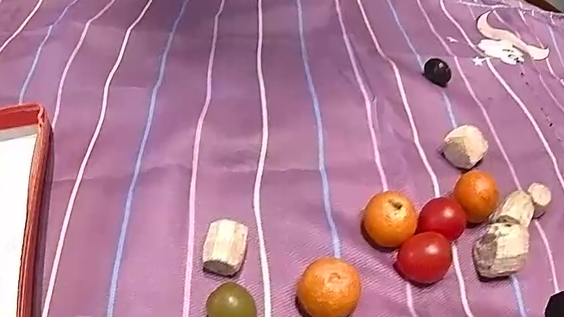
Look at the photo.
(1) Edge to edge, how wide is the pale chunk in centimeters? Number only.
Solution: 2.4
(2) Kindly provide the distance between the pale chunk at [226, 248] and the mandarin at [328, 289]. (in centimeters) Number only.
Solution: 6.0
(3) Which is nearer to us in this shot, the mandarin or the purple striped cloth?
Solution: mandarin
